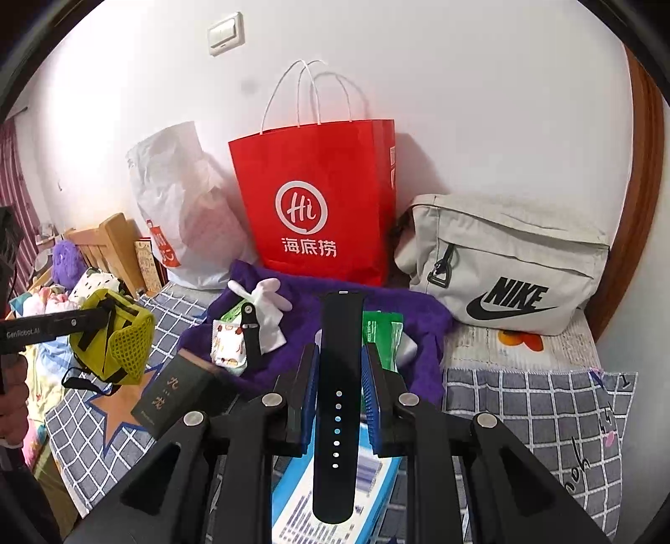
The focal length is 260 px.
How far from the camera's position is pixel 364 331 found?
0.31m

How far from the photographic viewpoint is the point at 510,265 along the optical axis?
284mm

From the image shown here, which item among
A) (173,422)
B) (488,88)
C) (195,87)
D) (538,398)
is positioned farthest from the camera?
(195,87)

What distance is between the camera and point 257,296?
0.36 metres

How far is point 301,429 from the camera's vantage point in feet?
0.23

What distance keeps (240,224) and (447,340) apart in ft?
1.47

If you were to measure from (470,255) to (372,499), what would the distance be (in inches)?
11.74

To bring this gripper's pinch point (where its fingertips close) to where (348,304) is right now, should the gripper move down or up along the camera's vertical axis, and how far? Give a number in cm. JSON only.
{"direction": "up", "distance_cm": 2.6}

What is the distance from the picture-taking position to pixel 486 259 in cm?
29.5

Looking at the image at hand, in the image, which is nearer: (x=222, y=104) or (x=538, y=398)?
(x=538, y=398)

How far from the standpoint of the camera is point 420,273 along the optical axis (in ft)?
1.22

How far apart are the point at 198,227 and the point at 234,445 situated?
416mm

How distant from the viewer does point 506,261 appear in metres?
0.29

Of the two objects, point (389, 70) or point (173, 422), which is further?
point (389, 70)

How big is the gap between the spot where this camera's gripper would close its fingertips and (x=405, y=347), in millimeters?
192

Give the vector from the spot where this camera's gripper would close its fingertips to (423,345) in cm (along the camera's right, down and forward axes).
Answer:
(10.3, 4.0, 17.6)

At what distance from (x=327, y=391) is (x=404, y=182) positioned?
38.3 cm

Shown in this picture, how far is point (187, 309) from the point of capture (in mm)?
435

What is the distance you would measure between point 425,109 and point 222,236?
404mm

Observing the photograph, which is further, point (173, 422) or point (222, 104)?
point (222, 104)

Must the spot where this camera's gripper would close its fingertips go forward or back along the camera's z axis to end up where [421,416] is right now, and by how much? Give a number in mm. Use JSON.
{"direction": "back", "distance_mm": 60}

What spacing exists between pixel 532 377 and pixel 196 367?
0.43 meters

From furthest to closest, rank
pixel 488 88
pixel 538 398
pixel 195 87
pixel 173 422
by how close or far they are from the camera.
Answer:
1. pixel 195 87
2. pixel 488 88
3. pixel 538 398
4. pixel 173 422

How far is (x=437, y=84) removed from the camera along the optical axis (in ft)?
0.94

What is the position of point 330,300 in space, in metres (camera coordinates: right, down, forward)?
(-0.006, 0.009, 0.140)

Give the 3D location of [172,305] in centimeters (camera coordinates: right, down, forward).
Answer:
(-34.3, 4.2, 44.5)

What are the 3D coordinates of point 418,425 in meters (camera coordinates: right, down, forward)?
(0.023, 0.041, 0.065)
